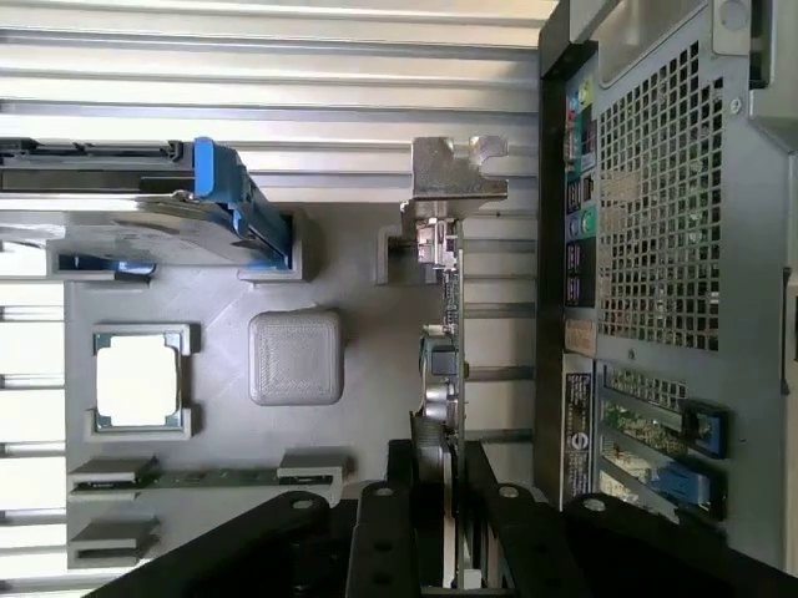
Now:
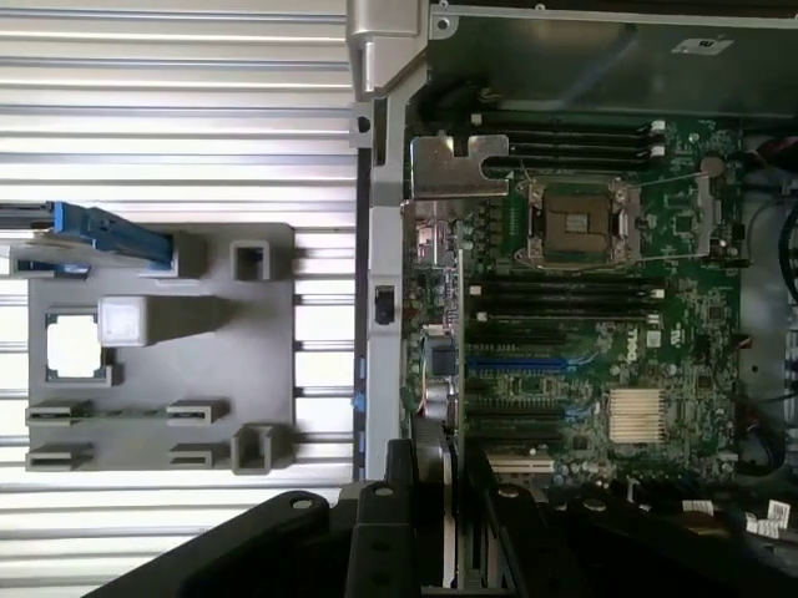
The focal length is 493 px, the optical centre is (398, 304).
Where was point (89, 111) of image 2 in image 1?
[152, 44]
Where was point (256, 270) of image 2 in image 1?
[402, 270]
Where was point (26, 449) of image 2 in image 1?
[60, 530]
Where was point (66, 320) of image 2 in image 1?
[124, 343]
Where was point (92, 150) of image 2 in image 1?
[157, 99]
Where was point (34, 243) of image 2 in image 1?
[123, 221]
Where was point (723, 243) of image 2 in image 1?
out of view
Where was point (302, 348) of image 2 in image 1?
hidden
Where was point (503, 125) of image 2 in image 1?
hidden
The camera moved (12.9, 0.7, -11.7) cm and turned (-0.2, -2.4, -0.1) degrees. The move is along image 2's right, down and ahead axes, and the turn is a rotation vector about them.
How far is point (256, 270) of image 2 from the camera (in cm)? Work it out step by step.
Match in image 1: (402, 270)
Lens distortion: small
Corrected for the turn = (402, 270) rotated by (0.2, 2.4, 0.1) degrees = (423, 268)
Shift in x = 423 - 256 = 167 px
Pixels from centre = 423 - 398 = 25 px
Depth = (focal length * move right - pixels from centre * move ahead) / shift = (493 * 12.9 - 25 * (-11.7)) / 167 = (6359.7 - (-292.5)) / 167 = 6652.2 / 167 = 39.8 cm
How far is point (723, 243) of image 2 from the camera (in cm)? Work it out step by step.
Match in image 1: out of view, so can't triangulate
Depth by eye ~ 39.2 cm
